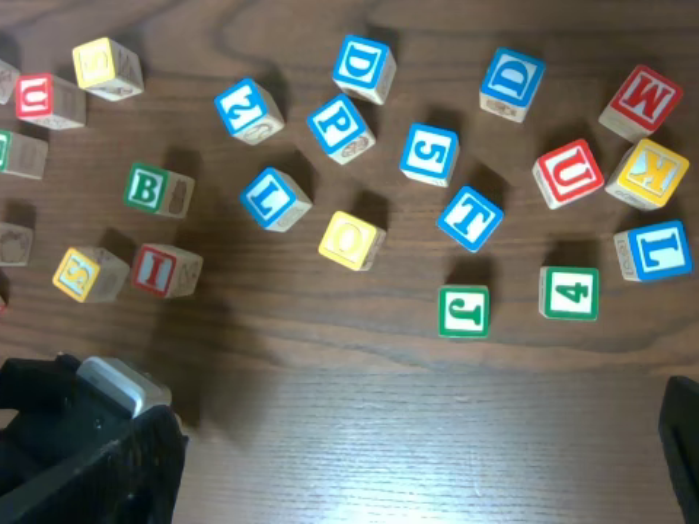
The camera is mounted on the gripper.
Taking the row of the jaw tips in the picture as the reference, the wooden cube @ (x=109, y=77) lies above it.
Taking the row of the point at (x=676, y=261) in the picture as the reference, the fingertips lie below it.
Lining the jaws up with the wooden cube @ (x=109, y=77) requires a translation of 21 centimetres left and 5 centimetres up.
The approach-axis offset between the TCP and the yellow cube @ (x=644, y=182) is 19 centimetres.
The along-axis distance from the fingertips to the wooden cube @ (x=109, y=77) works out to 28 centimetres.
